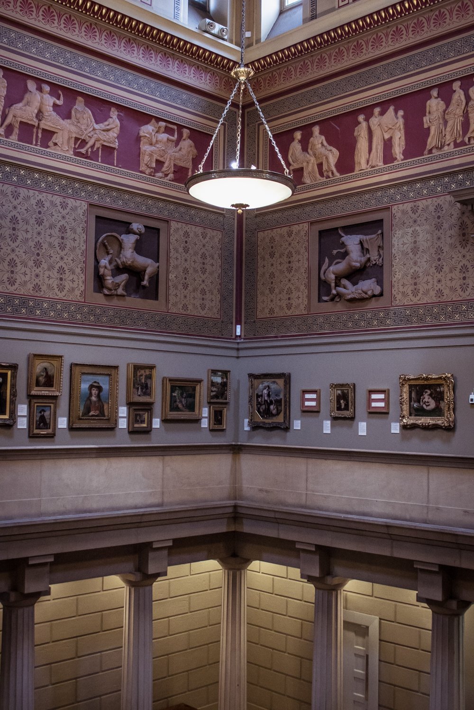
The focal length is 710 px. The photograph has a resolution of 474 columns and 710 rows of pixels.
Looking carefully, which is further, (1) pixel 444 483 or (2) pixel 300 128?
(2) pixel 300 128

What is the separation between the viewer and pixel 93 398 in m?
9.81

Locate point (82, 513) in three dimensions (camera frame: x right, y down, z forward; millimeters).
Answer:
(-2077, 2134, 9484)

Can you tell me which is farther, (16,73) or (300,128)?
(300,128)

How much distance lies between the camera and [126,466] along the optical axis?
10039mm

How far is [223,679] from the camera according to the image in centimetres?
1098

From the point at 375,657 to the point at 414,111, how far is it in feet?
26.8

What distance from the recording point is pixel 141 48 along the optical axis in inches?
419

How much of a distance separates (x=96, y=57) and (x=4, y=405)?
5.16 m

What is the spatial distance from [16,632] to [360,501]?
4.80m

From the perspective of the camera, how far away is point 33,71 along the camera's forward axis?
9531 mm

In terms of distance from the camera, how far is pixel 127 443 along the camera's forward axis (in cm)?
1012

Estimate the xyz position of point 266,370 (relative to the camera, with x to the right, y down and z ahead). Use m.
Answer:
(0.47, 0.25, 11.25)

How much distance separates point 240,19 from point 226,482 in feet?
25.6

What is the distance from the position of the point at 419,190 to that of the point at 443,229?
716mm

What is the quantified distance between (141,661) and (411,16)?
9785 millimetres

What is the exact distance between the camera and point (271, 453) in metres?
10.9

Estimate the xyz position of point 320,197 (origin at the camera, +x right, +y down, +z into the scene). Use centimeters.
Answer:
(127, -241, 1079)

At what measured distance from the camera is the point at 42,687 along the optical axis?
10742 millimetres

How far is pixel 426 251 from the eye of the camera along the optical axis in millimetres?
9516
